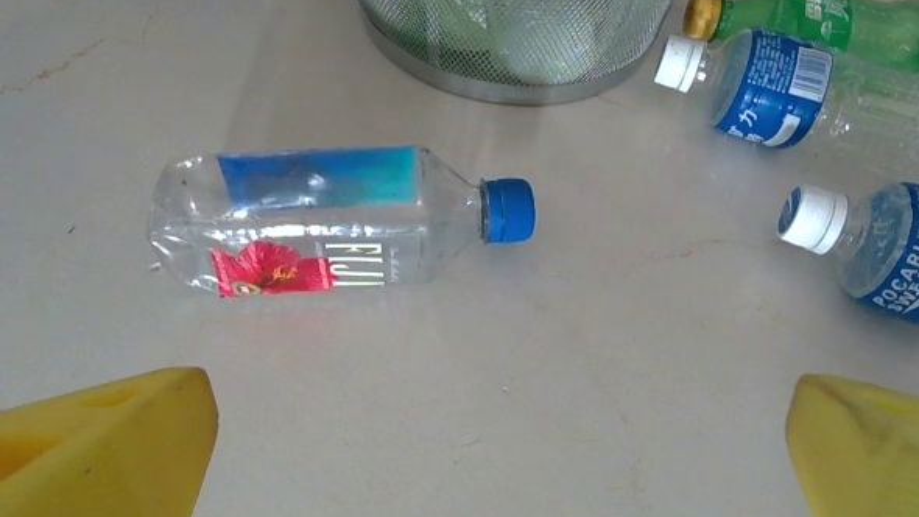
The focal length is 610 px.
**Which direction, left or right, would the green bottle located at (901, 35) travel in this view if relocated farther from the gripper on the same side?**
right

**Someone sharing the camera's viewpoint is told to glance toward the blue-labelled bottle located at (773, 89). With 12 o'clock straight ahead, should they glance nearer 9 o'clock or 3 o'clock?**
3 o'clock

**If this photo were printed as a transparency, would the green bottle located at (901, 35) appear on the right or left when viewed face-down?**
left

